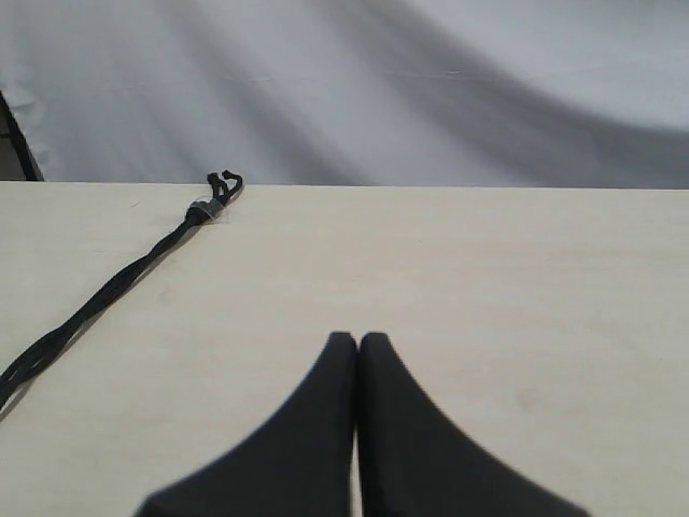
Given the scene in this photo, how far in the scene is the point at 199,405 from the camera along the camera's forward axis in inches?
15.03

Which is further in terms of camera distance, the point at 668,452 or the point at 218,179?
the point at 218,179

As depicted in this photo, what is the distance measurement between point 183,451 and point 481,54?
2.451ft

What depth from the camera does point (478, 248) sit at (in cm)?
55.3

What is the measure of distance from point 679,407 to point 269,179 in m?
0.843

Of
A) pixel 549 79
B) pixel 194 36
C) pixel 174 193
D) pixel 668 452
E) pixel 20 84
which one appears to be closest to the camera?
pixel 668 452

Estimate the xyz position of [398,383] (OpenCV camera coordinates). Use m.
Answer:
(0.009, 0.025, 0.092)

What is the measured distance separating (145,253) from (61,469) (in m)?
0.286

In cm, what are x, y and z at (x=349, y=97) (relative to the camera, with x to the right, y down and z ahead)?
(1.0, -25.3, 95.3)

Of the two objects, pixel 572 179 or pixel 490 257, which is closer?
pixel 490 257

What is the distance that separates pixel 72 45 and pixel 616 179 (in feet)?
3.390

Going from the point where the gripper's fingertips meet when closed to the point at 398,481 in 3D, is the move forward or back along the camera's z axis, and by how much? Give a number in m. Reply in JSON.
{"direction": "back", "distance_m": 0.059}

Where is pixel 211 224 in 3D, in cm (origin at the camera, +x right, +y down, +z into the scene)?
(-16.2, -1.7, 64.8)

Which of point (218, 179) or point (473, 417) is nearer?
point (473, 417)

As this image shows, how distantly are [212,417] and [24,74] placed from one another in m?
1.052

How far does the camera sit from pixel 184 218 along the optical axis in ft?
2.197

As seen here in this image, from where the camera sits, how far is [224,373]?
41.0cm

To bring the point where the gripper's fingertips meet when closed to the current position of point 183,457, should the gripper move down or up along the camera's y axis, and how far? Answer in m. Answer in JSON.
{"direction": "down", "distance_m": 0.107}

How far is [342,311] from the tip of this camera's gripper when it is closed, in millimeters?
351

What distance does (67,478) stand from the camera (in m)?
0.334

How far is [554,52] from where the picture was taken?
826 millimetres

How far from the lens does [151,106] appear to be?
3.465 ft

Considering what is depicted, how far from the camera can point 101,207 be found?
72.0cm

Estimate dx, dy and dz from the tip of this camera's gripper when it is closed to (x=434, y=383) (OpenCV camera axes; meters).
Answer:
(0.064, 0.072, 0.266)

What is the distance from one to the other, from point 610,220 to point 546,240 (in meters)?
0.091

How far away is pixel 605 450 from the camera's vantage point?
0.327 meters

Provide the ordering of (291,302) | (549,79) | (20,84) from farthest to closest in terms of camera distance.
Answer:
(20,84) > (549,79) > (291,302)
